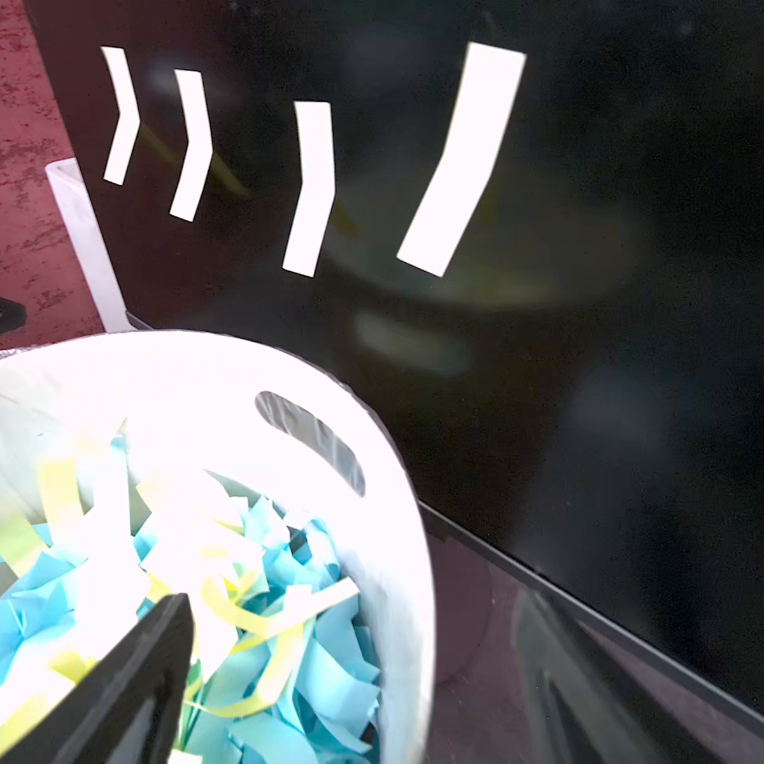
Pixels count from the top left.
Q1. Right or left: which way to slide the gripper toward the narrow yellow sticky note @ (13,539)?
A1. left

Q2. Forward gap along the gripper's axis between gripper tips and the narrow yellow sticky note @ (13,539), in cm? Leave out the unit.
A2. 12.0

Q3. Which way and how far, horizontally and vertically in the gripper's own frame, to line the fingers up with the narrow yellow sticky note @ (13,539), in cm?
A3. left by 19.8, down by 10.5

